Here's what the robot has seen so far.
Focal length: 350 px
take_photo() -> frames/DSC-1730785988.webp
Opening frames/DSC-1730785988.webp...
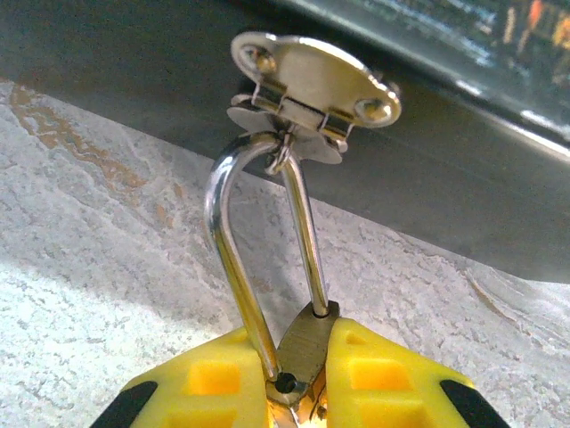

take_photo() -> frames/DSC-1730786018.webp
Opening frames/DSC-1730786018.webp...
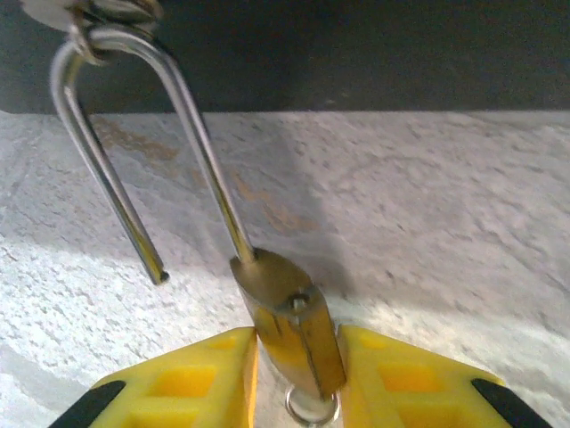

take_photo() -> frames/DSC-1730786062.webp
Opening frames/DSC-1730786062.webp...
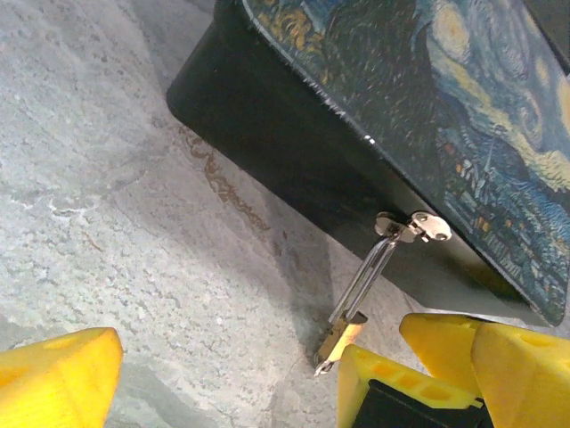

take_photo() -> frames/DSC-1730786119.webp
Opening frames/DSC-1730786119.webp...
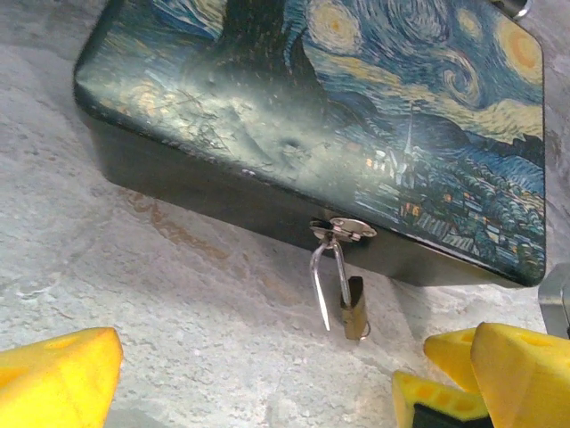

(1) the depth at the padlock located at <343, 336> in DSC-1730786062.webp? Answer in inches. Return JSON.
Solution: {"estimate_in": 7.6}
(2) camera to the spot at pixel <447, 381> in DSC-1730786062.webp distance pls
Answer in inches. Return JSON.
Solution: {"estimate_in": 7.8}
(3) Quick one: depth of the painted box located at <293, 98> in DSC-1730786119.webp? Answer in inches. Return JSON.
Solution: {"estimate_in": 5.9}
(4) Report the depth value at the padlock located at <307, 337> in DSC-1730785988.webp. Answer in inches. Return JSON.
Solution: {"estimate_in": 3.6}
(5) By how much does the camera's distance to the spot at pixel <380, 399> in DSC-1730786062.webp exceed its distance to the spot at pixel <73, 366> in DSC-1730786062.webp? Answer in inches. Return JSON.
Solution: {"estimate_in": 2.3}
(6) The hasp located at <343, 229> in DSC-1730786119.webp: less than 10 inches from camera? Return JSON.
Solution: {"estimate": true}
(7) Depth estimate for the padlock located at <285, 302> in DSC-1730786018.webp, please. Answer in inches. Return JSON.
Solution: {"estimate_in": 3.1}
